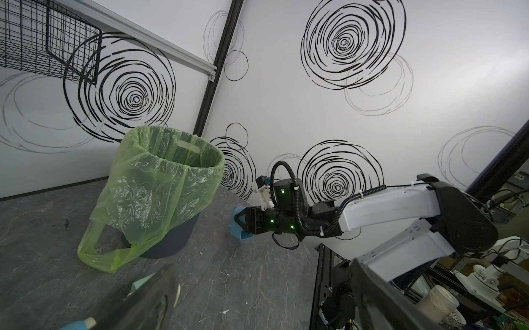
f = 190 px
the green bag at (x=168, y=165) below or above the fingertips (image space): above
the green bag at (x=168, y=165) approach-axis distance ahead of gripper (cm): 23.3
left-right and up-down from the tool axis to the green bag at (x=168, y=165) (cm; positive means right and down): (-16.9, 5.9)
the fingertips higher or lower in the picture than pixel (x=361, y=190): lower
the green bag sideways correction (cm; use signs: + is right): -16.9
